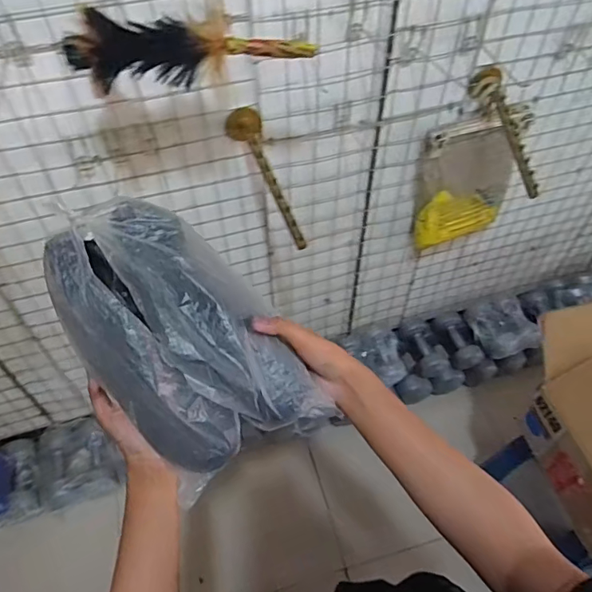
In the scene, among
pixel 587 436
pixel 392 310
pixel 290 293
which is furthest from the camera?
pixel 392 310

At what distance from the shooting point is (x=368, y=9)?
0.839 metres

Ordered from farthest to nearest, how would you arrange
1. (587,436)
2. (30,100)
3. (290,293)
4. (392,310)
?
(392,310)
(290,293)
(587,436)
(30,100)

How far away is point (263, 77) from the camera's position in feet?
2.871

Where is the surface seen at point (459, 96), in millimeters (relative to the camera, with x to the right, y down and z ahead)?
(341, -416, 1029)

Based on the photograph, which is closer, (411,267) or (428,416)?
(411,267)

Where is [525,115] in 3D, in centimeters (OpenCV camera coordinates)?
(49.9, -39.3, 107.2)

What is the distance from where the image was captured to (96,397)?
0.503 m

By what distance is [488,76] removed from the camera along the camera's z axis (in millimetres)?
1000

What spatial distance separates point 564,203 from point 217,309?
1.342 m

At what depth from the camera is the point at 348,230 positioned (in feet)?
4.130

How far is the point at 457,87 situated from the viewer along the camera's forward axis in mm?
1010

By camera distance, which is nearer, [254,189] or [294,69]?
[294,69]

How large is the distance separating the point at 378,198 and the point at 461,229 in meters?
0.239

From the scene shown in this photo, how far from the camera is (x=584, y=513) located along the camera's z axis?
0.893 metres

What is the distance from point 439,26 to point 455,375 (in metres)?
1.056

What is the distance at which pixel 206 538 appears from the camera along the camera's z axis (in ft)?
4.685

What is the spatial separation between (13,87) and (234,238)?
1.728ft

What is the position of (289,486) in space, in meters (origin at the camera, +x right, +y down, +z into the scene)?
(-0.020, 0.571, 1.480)

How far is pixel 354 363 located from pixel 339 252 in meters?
0.837

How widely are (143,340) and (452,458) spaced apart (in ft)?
1.010

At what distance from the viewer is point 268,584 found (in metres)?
1.379
